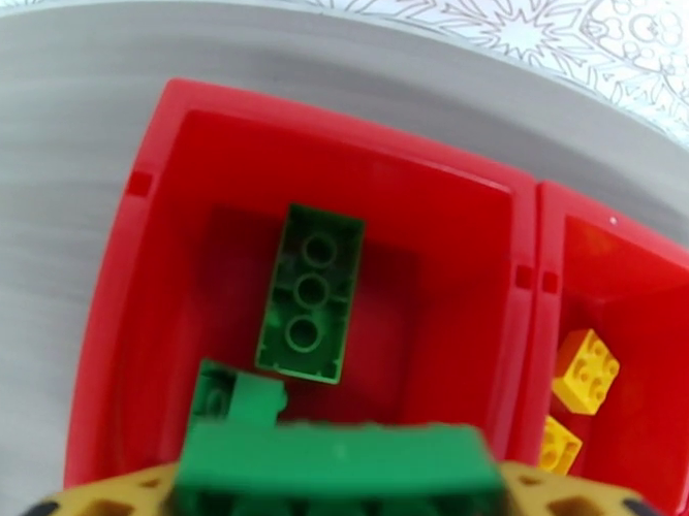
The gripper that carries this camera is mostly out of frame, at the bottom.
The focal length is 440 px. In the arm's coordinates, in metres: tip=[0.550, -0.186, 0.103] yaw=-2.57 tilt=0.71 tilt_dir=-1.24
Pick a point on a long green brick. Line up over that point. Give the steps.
Long green brick: pixel (337, 474)
Spot straight below the gripper: (340, 493)
Gap right in the picture ≈ -0.004 m
Gap up in the picture ≈ 0.010 m
Picture right, in the arm's axes = (cos(yaw), sin(yaw)) = (cos(-2.57), sin(-2.57)) = (-0.841, -0.541)
Picture up, in the arm's axes = (-sin(yaw), cos(yaw)) = (0.541, -0.841)
Move = gap right · picture right + gap up · picture up = -0.004 · (-0.841, -0.541) + 0.010 · (0.541, -0.841) = (0.009, -0.006) m
New position = tip + move = (0.550, -0.186) + (0.009, -0.006) = (0.559, -0.192) m
Distance to move = √(0.009² + (-0.006)²) = 0.011 m
Lined up already (within 0.02 m)? 0.011 < 0.02, so yes
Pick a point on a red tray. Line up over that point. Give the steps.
Red tray: pixel (151, 197)
Spot straight below the gripper: (340, 493)
Gap right in the picture ≈ -0.047 m
Gap up in the picture ≈ 0.072 m
Picture right, in the arm's axes = (cos(yaw), sin(yaw)) = (cos(-2.57), sin(-2.57)) = (-0.841, -0.541)
Picture up, in the arm's axes = (-sin(yaw), cos(yaw)) = (0.541, -0.841)
Move = gap right · picture right + gap up · picture up = -0.047 · (-0.841, -0.541) + 0.072 · (0.541, -0.841) = (0.078, -0.035) m
New position = tip + move = (0.550, -0.186) + (0.078, -0.035) = (0.628, -0.221) m
Distance to move = √(0.078² + (-0.035)²) = 0.085 m
Lined up already (within 0.02 m)? 0.085 ≥ 0.02, so no
